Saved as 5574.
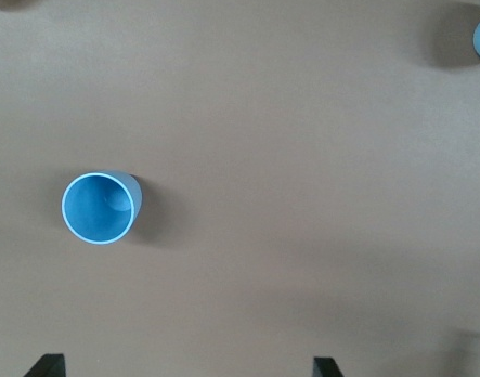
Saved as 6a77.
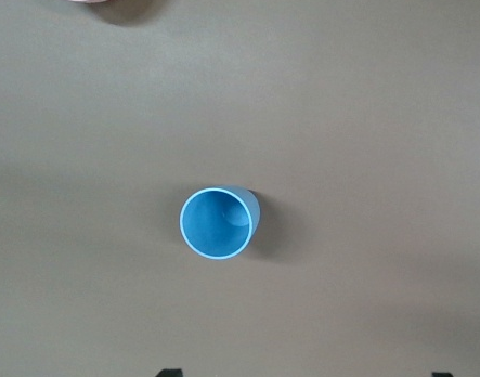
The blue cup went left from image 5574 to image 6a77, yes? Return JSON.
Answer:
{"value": "no"}
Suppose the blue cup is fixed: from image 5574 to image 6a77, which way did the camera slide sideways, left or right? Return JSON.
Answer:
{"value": "left"}
